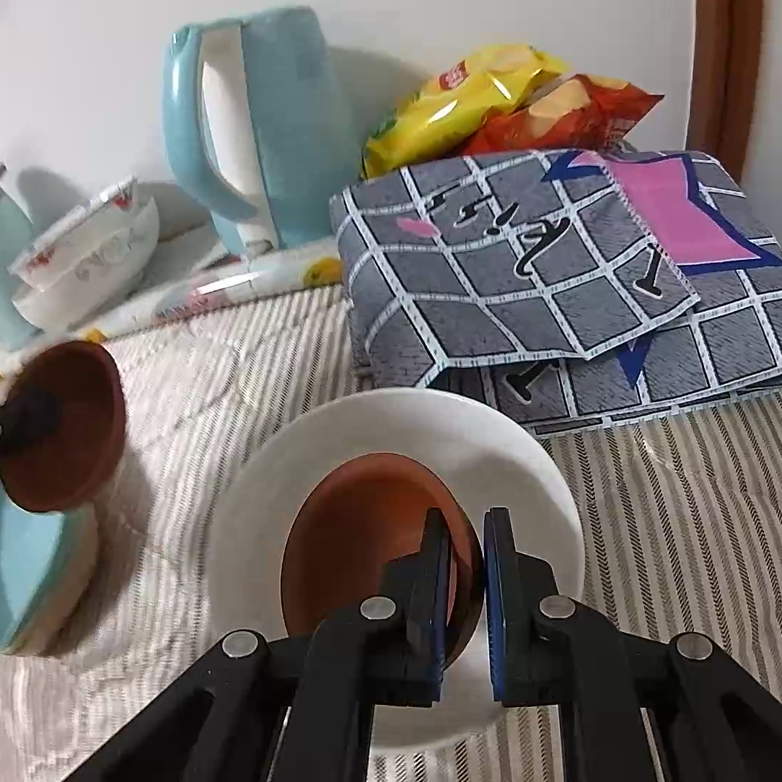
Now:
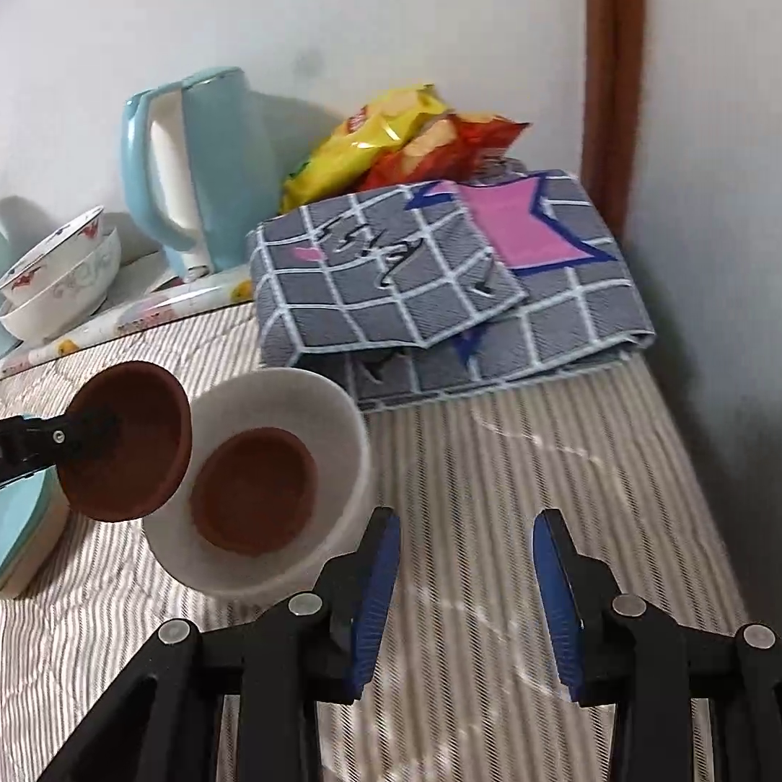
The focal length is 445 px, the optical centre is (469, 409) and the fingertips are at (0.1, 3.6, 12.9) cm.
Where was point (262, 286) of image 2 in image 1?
[363, 266]
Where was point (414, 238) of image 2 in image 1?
[556, 217]
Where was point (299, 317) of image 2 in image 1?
[427, 312]
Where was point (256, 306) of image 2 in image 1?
[347, 291]
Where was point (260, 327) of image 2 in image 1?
[360, 321]
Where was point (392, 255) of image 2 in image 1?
[528, 236]
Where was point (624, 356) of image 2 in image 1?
out of view
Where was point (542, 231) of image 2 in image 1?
[704, 222]
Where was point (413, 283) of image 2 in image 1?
[561, 274]
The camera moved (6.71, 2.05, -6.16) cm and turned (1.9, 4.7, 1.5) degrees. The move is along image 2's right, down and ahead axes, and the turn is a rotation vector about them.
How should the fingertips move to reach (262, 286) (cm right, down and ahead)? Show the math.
Same point in image 1: (363, 266)
Lens distortion: too large to triangulate
Depth: about 26.7 cm
Right of the camera: about -13.8 cm
Down from the camera: about -8.3 cm
Offset = (right, down, depth) - fingertips = (-13.8, -8.3, 26.7) - (0.1, 3.6, 12.9) = (-13.9, -11.9, 13.8) cm
Between the fingers? no
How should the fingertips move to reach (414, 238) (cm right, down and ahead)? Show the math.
Same point in image 1: (556, 217)
Lens distortion: too large to triangulate
Depth: about 30.4 cm
Right of the camera: about -4.0 cm
Down from the camera: about -12.4 cm
Offset = (right, down, depth) - fingertips = (-4.0, -12.4, 30.4) - (0.1, 3.6, 12.9) = (-4.1, -16.0, 17.5) cm
Between the fingers? no
